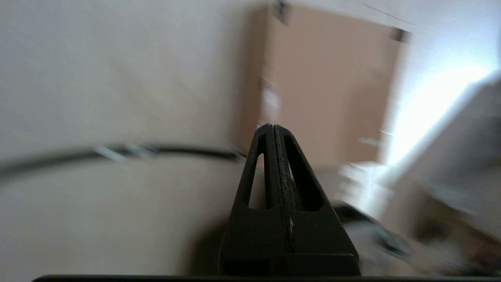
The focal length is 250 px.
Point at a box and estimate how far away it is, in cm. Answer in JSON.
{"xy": [322, 58], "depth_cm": 51.2}
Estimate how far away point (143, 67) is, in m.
0.507
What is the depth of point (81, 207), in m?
0.539
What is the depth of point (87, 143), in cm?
50.8
